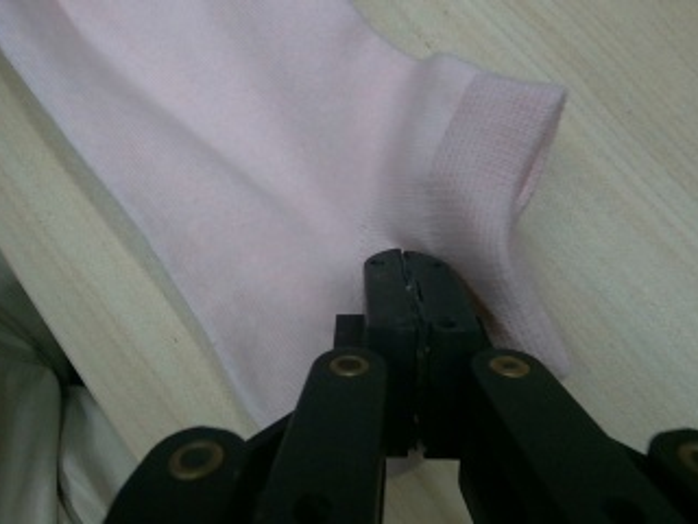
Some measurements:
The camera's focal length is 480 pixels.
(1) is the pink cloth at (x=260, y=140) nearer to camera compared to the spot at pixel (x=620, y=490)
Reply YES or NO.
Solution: NO
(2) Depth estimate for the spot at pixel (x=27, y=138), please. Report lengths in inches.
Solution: 5.2 in
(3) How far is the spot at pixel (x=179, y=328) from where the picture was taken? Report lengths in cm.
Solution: 11.9 cm
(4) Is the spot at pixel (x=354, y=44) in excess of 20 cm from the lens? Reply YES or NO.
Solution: NO
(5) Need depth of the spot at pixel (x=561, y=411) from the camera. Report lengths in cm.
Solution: 5.9 cm
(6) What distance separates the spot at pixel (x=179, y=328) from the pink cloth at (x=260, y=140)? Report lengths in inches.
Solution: 2.0 in
